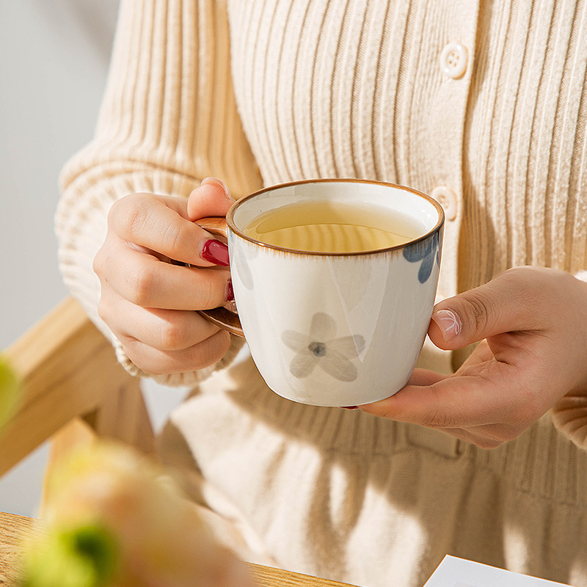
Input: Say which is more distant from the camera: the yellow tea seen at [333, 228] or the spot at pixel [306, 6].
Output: spot at pixel [306, 6]
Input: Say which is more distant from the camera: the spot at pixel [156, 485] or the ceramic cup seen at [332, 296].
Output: ceramic cup seen at [332, 296]
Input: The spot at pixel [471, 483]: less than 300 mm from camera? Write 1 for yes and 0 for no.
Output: 0
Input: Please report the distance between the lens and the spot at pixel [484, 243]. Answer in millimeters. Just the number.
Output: 555
